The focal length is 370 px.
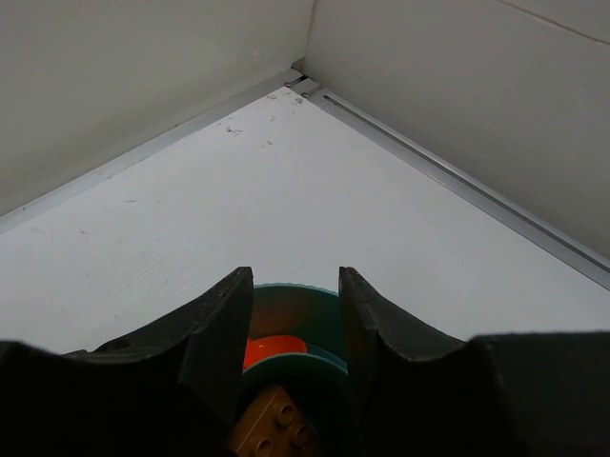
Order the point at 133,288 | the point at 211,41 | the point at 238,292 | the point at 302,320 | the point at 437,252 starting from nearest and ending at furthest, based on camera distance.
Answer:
the point at 238,292
the point at 302,320
the point at 133,288
the point at 437,252
the point at 211,41

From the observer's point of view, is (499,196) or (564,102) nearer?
(564,102)

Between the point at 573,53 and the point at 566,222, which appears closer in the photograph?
the point at 573,53

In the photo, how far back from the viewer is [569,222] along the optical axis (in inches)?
15.99

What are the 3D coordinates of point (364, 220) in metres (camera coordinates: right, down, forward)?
(0.053, -0.013, 0.350)

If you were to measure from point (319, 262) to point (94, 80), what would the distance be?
0.246 meters

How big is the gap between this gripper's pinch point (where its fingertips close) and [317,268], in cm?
16.1

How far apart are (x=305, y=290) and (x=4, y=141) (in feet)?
0.900

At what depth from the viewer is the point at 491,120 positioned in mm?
409

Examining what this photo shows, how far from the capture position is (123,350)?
67 millimetres

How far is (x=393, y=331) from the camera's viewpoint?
0.081 meters

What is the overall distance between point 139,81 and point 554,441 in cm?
40.0

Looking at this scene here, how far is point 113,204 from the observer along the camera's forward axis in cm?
31.5

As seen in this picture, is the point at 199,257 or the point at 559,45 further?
the point at 559,45

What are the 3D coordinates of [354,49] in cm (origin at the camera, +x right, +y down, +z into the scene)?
(5.9, -23.4, 47.2)

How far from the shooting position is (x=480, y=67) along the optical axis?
0.390 m

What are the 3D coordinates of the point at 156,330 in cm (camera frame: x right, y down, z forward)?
(-3.4, 2.2, 8.4)

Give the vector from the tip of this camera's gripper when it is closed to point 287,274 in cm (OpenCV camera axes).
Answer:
(-1.1, 1.7, 15.2)

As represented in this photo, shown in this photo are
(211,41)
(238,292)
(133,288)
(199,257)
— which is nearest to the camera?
(238,292)

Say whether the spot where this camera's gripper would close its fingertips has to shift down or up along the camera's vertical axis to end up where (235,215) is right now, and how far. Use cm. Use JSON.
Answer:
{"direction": "up", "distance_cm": 3.2}

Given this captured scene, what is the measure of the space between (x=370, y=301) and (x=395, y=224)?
0.260m

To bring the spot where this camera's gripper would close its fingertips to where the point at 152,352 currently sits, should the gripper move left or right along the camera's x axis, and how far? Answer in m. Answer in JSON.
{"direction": "left", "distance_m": 0.022}

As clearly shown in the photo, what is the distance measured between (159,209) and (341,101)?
287mm

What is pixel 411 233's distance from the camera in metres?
0.350

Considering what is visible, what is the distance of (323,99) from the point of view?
0.485 metres

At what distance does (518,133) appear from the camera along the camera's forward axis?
39.9 centimetres

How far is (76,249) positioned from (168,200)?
0.081 metres
